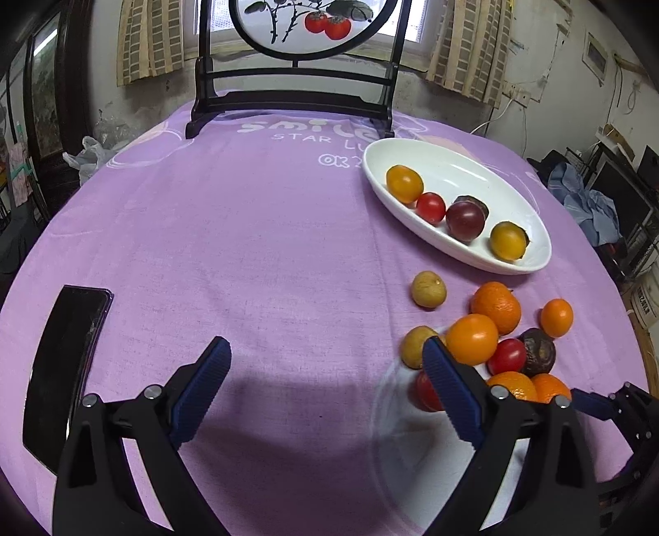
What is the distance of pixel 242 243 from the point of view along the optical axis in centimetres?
19.7

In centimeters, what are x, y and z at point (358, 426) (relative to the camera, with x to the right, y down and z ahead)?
(1.9, 8.7, 12.2)

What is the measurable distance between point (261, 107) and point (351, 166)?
243 millimetres

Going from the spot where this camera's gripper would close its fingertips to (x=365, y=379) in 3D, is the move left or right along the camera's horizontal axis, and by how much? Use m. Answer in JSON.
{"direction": "right", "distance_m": 0.024}

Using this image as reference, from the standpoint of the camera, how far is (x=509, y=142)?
0.914 metres

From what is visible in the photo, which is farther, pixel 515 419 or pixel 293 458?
pixel 293 458

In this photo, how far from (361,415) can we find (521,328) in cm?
16.6

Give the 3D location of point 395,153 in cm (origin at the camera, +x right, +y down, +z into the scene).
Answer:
(9.4, -16.0, 30.9)

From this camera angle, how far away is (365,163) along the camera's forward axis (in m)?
0.241

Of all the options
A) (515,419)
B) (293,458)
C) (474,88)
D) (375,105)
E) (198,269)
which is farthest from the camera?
(474,88)

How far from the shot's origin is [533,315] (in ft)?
0.611

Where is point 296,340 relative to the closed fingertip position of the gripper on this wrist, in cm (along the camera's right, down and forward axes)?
(-1.8, 0.8, 2.3)

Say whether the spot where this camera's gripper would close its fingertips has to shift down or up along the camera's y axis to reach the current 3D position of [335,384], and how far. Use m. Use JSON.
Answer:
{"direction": "down", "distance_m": 0.031}

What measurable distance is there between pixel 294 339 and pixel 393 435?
0.085 metres

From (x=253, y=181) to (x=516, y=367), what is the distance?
0.972 feet

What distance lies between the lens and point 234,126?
0.369 m

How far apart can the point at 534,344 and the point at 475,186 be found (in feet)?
0.862

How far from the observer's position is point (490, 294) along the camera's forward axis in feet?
0.512

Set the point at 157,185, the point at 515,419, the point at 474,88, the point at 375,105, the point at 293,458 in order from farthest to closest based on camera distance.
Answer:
1. the point at 474,88
2. the point at 375,105
3. the point at 157,185
4. the point at 293,458
5. the point at 515,419

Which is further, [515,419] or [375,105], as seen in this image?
[375,105]

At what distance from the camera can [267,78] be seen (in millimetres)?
804

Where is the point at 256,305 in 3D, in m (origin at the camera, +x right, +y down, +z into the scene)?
(-0.046, 0.023, 0.165)

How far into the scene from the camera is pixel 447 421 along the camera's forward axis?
0.411 ft

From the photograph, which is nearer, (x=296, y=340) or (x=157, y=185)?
(x=296, y=340)

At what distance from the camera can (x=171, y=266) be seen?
0.173 meters

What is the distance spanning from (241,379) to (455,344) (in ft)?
0.436

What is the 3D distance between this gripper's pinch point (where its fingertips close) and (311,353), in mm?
25
